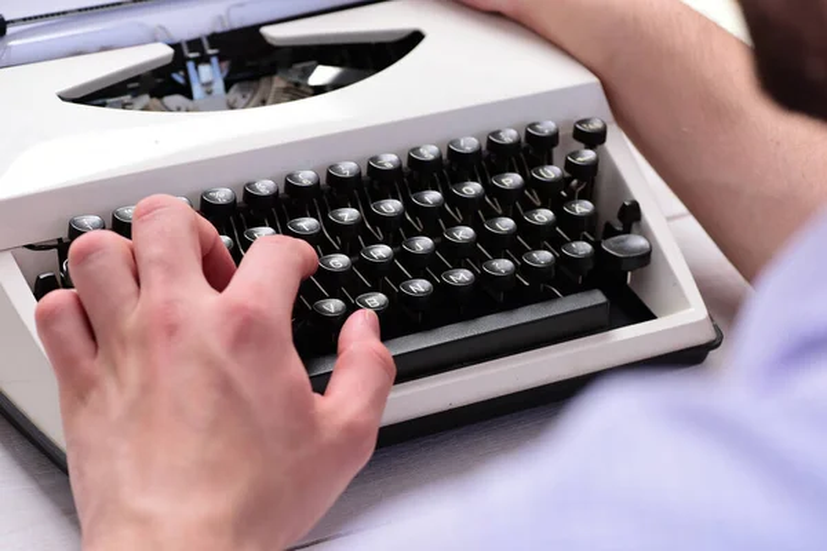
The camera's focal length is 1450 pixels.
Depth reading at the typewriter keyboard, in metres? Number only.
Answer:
0.609
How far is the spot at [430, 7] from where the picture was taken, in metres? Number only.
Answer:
0.711
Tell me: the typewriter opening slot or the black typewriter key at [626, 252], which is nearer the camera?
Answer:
black typewriter key
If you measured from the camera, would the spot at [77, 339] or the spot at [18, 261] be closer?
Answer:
spot at [77, 339]
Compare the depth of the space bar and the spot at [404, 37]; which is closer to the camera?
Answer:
space bar
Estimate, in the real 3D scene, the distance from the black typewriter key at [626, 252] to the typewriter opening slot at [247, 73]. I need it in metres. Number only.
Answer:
0.220
